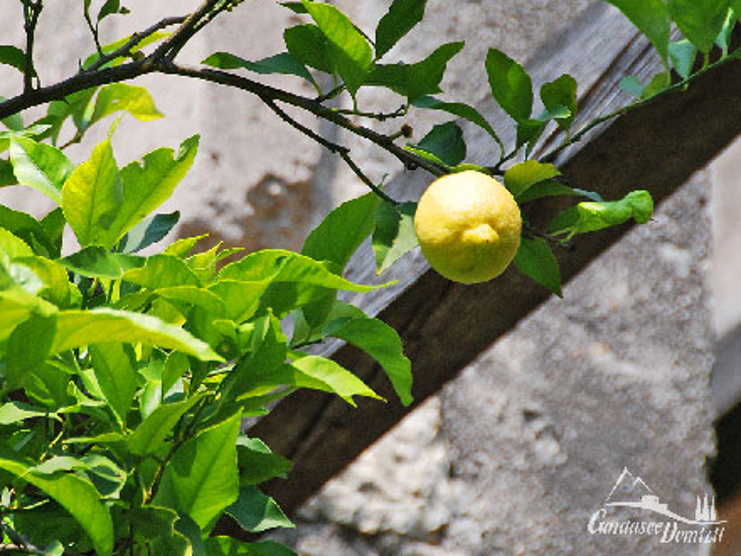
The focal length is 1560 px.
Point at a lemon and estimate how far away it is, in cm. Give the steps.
Position in the image: (469, 226)
Edge pixels: (452, 176), (485, 280)
Apparent span = √((485 - 452)² + (280 - 176)²) = 109 px
True span ≈ 7.0 cm
Distance = focal length · true span / apparent span = 1560 · 7.0 / 109 = 100.2 cm
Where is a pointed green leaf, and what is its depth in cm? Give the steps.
Position in the image: (125, 332)
Edge pixels: (58, 324), (221, 358)
Apparent span = √((221 - 58)² + (358 - 324)²) = 167 px
True span ≈ 8.4 cm
Distance = focal length · true span / apparent span = 1560 · 8.4 / 167 = 78.5 cm
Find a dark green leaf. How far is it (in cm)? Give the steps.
Position in the image: (202, 474)
Edge pixels: (182, 511), (238, 413)
Apparent span = √((238 - 182)² + (511 - 413)²) = 113 px
True span ≈ 6.7 cm
Distance = focal length · true span / apparent span = 1560 · 6.7 / 113 = 92.5 cm
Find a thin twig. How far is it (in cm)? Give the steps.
Position in the image: (332, 149)
Edge pixels: (263, 98), (396, 203)
Apparent span = √((396 - 263)² + (203 - 98)²) = 169 px
True span ≈ 11.3 cm
Distance = focal length · true span / apparent span = 1560 · 11.3 / 169 = 104.3 cm
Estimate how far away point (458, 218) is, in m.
0.985
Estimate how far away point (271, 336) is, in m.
0.922
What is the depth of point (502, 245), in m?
1.000
